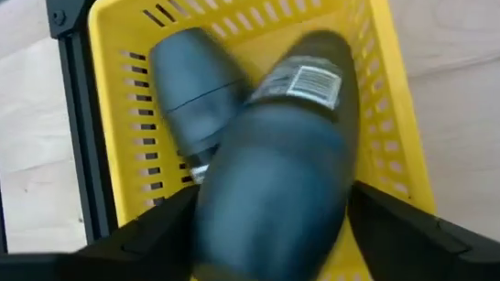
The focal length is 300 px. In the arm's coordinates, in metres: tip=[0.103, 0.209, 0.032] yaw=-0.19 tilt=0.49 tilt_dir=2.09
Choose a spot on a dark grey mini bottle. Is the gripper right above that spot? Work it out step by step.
Dark grey mini bottle: at (270, 182)
Spot straight below the gripper: (273, 191)
Gap right in the image: about 0.008 m
Gap up in the image: about 0.008 m
Image right, in the arm's axes = (cos(yaw), sin(yaw)) = (cos(-0.19), sin(-0.19)) = (0.982, -0.189)
Image up, in the arm's axes = (-sin(yaw), cos(yaw)) = (0.189, 0.982)
Move = gap right * image right + gap up * image up = 0.008 * (0.982, -0.189) + 0.008 * (0.189, 0.982) = (0.009, 0.006) m
Goal = tip + move = (0.103, 0.209) + (0.009, 0.006) = (0.112, 0.215) m
Distance to move = sqrt(0.009^2 + 0.006^2) = 0.011 m
Lined up (within 0.02 m)? 0.011 < 0.02, so yes
